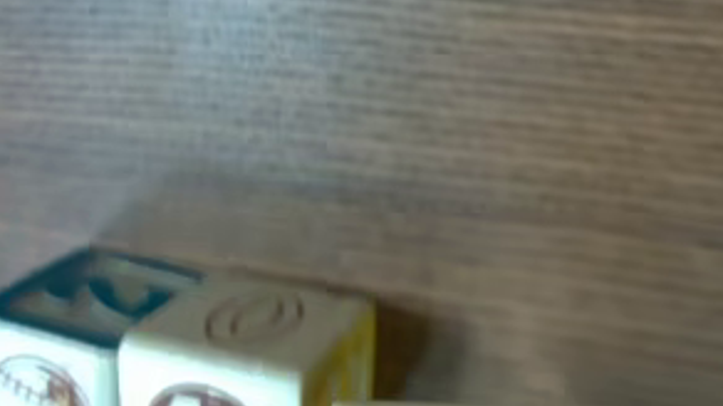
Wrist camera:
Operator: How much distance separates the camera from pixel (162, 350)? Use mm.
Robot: roughly 124 millimeters
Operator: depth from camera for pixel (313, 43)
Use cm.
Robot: roughly 13.2 centimeters
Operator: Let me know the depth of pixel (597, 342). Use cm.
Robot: roughly 12.9 centimeters
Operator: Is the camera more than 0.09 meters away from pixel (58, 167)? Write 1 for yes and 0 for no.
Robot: 1
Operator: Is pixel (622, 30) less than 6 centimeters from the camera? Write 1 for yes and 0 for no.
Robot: 0
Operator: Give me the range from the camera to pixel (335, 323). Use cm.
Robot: roughly 13.2 centimeters
